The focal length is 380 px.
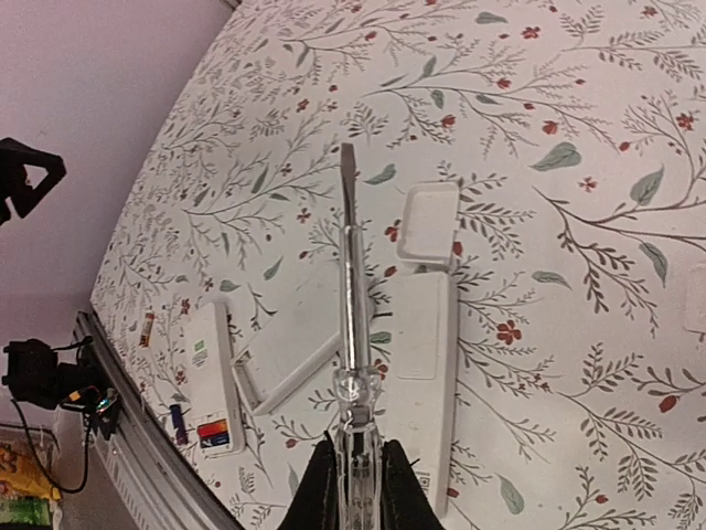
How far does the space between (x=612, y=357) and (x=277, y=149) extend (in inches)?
13.40

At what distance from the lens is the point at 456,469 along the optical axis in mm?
190

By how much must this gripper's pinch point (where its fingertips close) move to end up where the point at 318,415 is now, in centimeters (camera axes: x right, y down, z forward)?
(-2.7, 5.6, 15.9)

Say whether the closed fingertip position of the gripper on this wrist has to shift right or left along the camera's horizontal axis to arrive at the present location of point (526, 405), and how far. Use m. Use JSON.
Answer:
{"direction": "right", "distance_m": 0.093}

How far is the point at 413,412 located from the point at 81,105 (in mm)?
721

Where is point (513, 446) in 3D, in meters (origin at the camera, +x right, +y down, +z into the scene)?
(0.087, 0.101, 0.178)

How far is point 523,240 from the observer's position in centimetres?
21.0

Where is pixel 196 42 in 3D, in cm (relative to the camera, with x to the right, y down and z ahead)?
(-33.1, -46.2, 65.0)

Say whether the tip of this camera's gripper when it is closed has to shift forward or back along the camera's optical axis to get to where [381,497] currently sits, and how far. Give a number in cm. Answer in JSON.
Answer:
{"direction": "back", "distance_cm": 2.8}

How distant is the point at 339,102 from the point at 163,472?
1.409ft

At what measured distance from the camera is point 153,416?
14.50 inches

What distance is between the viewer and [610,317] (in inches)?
6.66

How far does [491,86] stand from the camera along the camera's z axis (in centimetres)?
25.1

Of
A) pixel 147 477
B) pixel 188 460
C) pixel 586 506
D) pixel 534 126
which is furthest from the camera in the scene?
pixel 147 477

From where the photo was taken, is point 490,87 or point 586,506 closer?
point 586,506

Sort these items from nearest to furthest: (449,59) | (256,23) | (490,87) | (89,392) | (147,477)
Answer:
(490,87) → (449,59) → (147,477) → (89,392) → (256,23)

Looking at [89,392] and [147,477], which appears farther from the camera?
[89,392]

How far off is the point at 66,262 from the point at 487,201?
0.72 metres

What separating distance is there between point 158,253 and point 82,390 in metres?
0.24

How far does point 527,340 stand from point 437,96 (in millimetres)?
197

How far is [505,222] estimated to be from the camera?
0.22 meters

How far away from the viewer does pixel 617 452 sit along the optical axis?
0.477ft

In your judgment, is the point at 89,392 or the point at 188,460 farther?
the point at 89,392

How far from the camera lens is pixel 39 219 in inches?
20.04

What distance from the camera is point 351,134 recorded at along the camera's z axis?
0.32 meters

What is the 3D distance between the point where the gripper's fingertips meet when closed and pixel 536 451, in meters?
0.13

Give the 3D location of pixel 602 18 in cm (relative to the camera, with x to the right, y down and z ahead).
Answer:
(19.6, -19.4, 20.9)
